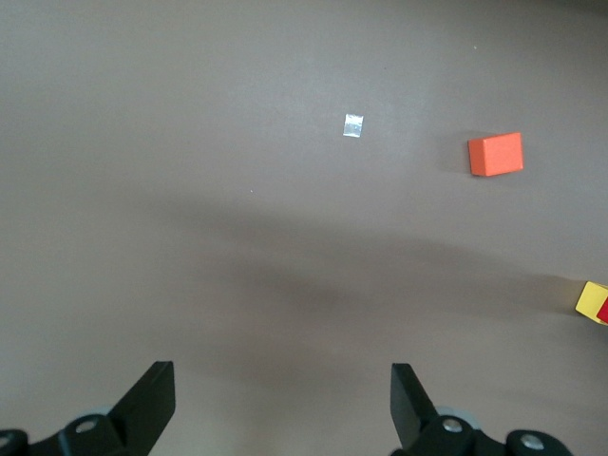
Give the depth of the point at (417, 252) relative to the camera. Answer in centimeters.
55.6cm, roughly.
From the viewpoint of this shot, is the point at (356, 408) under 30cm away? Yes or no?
no
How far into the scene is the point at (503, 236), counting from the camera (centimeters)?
Depth: 54.9cm.
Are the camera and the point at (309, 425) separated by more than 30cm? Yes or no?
yes
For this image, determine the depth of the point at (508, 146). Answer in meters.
Maybe 0.476m.
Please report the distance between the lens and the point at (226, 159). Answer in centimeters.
53.1cm.
